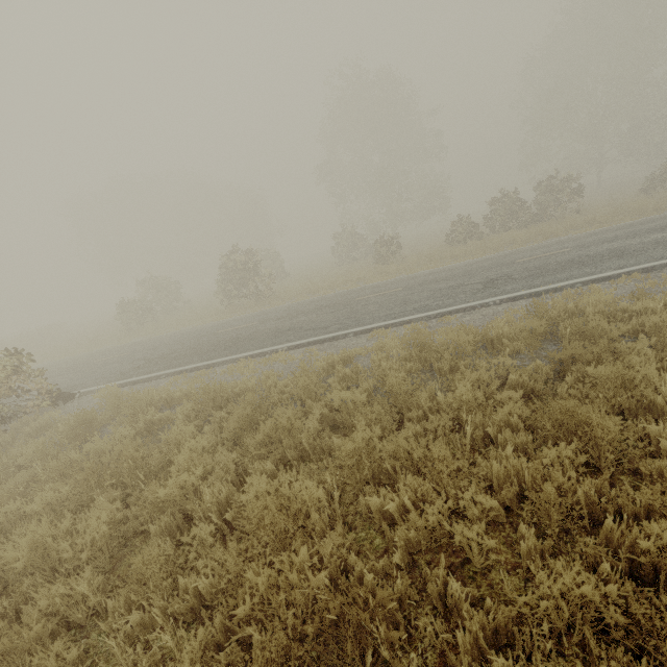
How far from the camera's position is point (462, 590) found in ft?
8.36

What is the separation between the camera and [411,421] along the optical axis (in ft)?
14.9

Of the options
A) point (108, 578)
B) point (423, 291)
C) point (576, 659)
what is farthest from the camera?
point (423, 291)

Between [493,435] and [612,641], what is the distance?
6.71 feet

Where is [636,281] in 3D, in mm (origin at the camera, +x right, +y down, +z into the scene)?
(7025, -1197, 7738)

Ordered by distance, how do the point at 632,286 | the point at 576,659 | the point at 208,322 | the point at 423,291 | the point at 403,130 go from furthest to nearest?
1. the point at 403,130
2. the point at 208,322
3. the point at 423,291
4. the point at 632,286
5. the point at 576,659

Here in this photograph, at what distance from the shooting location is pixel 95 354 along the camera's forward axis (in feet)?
53.6

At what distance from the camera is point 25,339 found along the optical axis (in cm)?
2878

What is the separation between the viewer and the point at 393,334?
803cm

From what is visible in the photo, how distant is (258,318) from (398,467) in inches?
453

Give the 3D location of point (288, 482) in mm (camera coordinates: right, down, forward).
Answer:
(-528, 1728, 3881)

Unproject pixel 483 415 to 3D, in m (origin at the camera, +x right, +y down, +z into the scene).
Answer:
(1.97, 1.08, 4.40)

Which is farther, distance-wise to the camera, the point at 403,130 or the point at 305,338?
the point at 403,130

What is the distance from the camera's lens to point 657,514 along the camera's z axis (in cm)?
270

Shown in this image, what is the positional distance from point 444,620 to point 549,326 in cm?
538

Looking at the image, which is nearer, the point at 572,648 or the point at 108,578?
the point at 572,648

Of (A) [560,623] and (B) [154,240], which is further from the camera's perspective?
(B) [154,240]

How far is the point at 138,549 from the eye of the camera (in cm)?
402

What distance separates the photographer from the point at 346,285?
18859 millimetres
